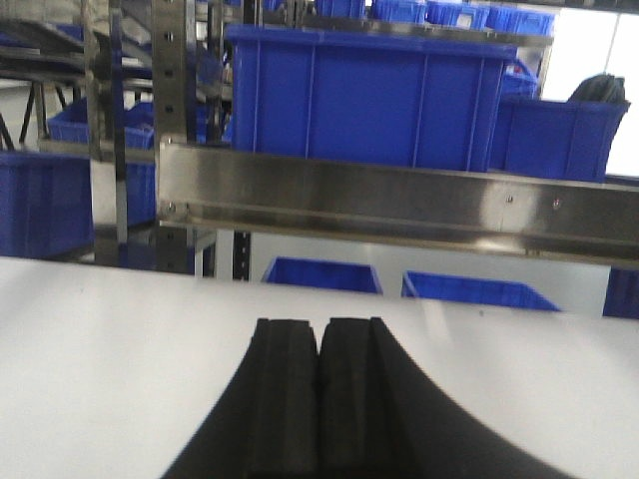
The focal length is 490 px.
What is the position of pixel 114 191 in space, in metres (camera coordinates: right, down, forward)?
(-0.302, -0.050, 0.735)

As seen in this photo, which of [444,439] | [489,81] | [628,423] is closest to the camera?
[444,439]

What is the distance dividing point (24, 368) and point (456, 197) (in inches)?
19.50

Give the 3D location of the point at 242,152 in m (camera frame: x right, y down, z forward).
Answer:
(-0.094, -0.090, 0.611)

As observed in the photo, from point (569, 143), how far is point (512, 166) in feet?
0.397

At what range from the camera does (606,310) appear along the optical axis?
1081mm

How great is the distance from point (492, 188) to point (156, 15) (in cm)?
50.2

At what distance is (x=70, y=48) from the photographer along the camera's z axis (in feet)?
2.849

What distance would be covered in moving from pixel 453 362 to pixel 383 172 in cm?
23.5

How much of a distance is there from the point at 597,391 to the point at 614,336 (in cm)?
13.5

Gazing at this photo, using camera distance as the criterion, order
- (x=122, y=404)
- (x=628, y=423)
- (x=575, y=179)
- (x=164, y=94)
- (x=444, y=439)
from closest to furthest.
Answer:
(x=444, y=439), (x=122, y=404), (x=628, y=423), (x=164, y=94), (x=575, y=179)

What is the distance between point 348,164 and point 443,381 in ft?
0.888

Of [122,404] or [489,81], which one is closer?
[122,404]

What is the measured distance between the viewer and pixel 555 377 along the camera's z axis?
0.526m

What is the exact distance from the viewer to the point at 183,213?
64.3 centimetres

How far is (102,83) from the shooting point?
0.685 m

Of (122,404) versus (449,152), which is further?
(449,152)

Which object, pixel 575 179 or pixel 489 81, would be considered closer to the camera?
pixel 489 81

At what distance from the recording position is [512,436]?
440mm

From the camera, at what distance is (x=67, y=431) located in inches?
15.59

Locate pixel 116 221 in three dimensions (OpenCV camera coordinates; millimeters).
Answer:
(-305, -6, 750)

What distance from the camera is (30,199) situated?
0.780 meters

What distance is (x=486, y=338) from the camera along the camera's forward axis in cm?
57.9
